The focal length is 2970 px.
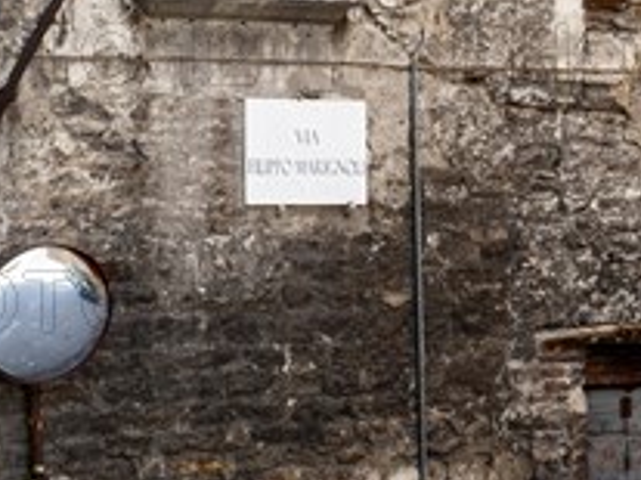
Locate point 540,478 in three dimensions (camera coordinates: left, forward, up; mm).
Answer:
(-908, 12461, -987)

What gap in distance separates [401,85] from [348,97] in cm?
30

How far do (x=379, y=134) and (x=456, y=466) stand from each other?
1404 millimetres

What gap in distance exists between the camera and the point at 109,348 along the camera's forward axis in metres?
11.1

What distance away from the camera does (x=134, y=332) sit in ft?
36.6

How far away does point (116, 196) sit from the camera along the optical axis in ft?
36.3

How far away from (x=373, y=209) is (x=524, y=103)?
3.08ft

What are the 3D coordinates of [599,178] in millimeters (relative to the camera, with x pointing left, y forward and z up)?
(-1174, 12644, 263)

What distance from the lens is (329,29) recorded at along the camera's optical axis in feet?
38.3

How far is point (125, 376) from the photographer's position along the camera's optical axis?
11.1 meters

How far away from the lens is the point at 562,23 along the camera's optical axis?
1250cm

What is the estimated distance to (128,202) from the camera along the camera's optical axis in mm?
11114

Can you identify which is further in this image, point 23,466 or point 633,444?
point 633,444

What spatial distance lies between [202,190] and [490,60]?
157 cm

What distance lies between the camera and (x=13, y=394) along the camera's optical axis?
10821 mm

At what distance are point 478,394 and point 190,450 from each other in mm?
1485

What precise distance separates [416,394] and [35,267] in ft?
6.48

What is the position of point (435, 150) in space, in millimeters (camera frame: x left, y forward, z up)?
(-463, 12086, 364)

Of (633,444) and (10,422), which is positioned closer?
(10,422)

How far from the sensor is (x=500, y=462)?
40.5 ft
